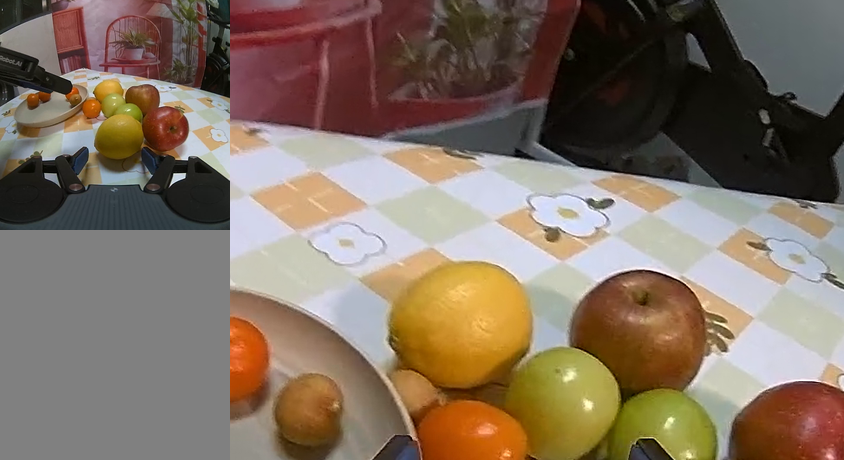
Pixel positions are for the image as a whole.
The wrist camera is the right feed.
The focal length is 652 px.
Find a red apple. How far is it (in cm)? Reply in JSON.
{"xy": [796, 430], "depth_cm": 23.9}
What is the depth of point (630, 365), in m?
0.271
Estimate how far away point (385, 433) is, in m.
0.241
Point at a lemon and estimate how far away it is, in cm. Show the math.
Location: (460, 323)
Edge pixels: (388, 326), (533, 326)
Size in the image = 533 - 388 = 145 px
Physical size ~ 6.1 cm
Distance = focal length * physical size / size in the image = 652 * 6.1 / 145 = 27.4 cm
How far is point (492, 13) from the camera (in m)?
1.105
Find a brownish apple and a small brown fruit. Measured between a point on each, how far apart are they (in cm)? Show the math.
Brownish apple: at (640, 331), depth ~ 27.1 cm
Small brown fruit: at (309, 409), depth ~ 23.1 cm
Difference across the image ~ 13.2 cm
Depth difference = 27.1 - 23.1 = 4.0 cm
Total distance = sqrt(difference across the image**2 + depth difference**2) = sqrt(13.2**2 + 4.0**2) = 13.8 cm
